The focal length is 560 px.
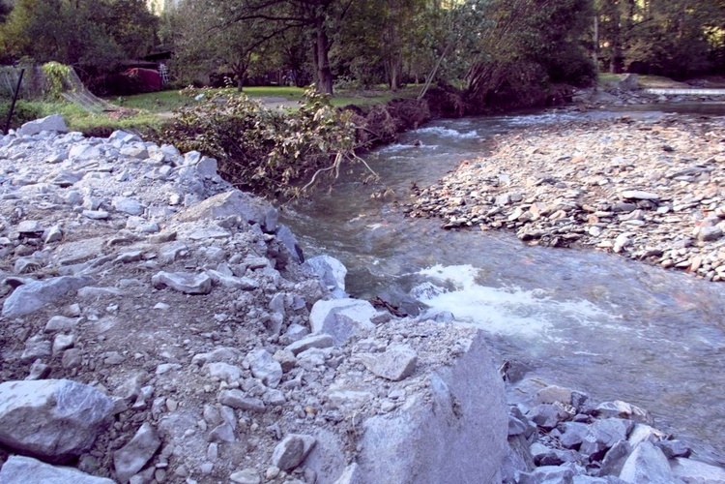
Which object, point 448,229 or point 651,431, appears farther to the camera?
point 448,229

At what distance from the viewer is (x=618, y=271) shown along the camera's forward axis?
25.7 ft

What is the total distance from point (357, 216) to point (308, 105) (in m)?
2.27

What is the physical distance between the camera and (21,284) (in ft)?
12.9

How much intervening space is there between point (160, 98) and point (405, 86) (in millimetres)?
10287

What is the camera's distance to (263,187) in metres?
10.7

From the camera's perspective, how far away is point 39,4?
18.8m

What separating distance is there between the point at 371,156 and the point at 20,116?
343 inches

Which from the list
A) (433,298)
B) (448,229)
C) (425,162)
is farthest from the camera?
(425,162)

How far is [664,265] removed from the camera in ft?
25.6

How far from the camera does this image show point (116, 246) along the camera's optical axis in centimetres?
507

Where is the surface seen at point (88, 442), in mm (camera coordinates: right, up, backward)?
(-1256, -920, -2566)

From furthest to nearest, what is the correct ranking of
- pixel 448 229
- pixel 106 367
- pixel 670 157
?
pixel 670 157 > pixel 448 229 > pixel 106 367

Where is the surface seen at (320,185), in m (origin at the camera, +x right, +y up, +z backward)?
(-0.96, 1.29, -12.80)

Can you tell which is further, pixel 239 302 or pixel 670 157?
pixel 670 157

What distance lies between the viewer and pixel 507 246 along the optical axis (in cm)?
902

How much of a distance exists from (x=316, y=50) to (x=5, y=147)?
553 inches

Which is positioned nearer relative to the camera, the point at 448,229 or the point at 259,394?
the point at 259,394

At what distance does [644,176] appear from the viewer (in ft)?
35.0

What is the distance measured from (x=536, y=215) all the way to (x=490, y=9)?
15.7m

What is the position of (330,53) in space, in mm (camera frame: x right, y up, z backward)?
(-1320, 7662, -22812)

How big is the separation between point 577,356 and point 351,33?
1748 cm

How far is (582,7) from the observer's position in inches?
1091
